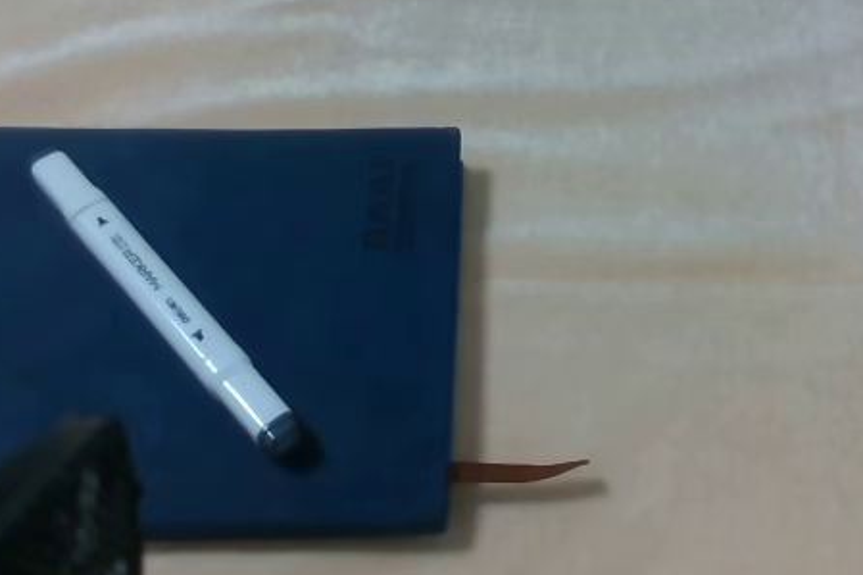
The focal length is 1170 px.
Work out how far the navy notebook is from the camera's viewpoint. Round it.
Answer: 42 cm.
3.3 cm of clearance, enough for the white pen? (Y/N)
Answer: Y.
